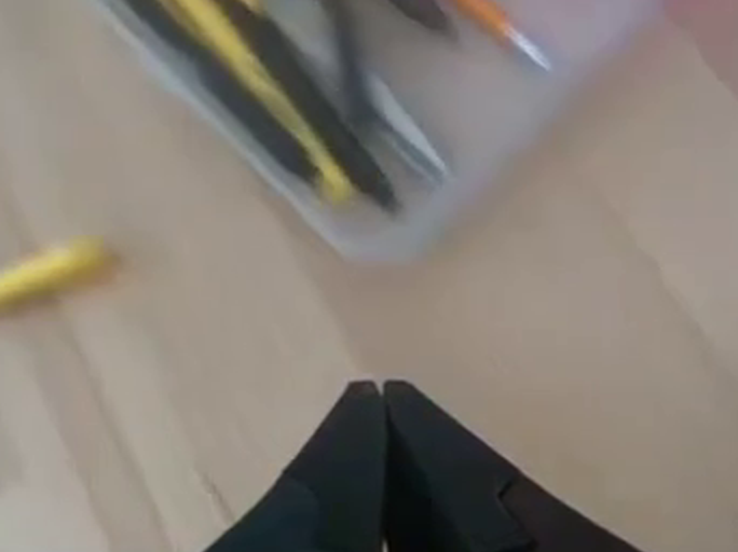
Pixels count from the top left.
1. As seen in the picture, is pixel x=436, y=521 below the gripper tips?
Yes.
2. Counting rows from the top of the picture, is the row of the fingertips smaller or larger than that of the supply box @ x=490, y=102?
Larger.
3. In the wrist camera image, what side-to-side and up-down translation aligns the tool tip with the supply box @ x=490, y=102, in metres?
0.047m right / 0.034m up.
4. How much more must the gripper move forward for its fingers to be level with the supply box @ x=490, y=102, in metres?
0.138m.
